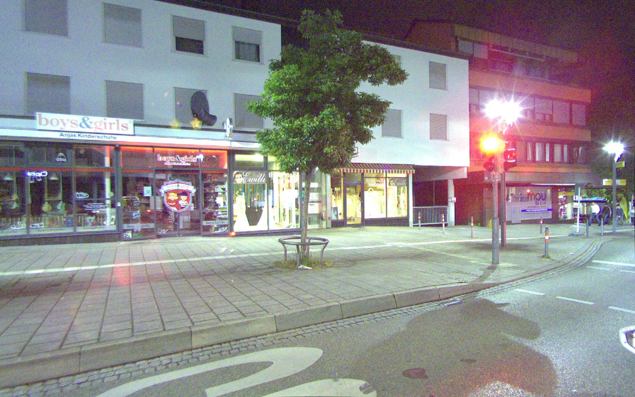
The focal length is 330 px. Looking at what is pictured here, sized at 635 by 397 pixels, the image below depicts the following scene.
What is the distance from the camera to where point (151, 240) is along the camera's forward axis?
1001 centimetres

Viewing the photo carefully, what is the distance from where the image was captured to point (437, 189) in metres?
24.3

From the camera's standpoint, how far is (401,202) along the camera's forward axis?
63.7ft

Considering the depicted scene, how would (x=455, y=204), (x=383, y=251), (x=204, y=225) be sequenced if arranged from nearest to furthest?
1. (x=383, y=251)
2. (x=204, y=225)
3. (x=455, y=204)

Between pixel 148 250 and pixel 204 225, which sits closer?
pixel 148 250

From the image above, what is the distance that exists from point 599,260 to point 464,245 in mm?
3520

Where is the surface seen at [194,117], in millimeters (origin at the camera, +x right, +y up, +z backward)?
(-4545, 2911, -11843)

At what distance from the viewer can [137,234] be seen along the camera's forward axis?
10.7 meters

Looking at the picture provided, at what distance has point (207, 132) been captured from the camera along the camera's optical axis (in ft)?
35.5

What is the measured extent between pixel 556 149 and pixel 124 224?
2969cm

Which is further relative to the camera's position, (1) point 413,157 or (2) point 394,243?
(1) point 413,157

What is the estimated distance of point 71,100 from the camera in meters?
12.5

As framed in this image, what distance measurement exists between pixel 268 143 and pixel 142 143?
611 centimetres

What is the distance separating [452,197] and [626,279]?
49.8ft

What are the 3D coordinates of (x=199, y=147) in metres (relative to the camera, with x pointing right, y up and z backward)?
(-4.27, 1.81, -11.54)

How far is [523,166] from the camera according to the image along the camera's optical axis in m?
23.7

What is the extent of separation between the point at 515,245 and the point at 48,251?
14.1m

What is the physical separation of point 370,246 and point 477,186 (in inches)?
580

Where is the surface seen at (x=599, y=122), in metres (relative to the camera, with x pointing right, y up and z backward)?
(24.32, 6.55, -28.33)

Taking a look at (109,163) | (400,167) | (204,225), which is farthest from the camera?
(400,167)

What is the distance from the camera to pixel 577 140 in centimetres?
2639

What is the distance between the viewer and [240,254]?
8323mm

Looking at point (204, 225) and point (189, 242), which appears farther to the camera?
point (204, 225)
